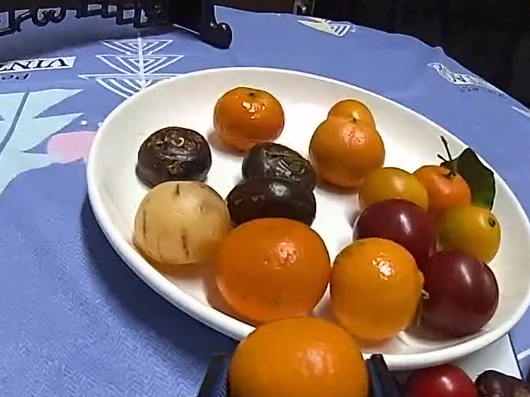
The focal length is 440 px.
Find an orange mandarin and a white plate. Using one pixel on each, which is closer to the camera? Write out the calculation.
Orange mandarin: pixel (299, 379), depth ~ 10.1 cm
White plate: pixel (303, 93), depth ~ 32.1 cm
Compare the depths: 10.1 < 32.1
Answer: orange mandarin
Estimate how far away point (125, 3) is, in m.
0.402
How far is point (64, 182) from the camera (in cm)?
22.4
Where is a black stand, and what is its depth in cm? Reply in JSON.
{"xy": [48, 8], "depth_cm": 33.2}
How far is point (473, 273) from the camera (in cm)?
17.5
